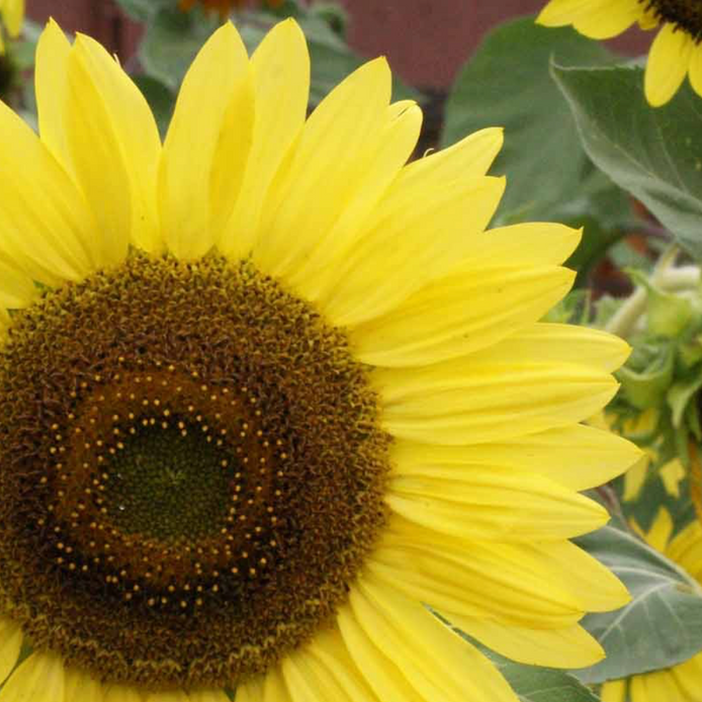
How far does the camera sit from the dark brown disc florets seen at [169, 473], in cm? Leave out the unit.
40.0

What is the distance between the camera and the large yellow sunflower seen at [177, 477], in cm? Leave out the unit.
40.0

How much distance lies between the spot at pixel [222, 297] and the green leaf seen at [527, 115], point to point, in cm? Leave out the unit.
31.2

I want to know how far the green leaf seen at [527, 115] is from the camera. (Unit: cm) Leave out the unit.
66.5

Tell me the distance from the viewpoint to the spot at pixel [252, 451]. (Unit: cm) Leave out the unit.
38.9

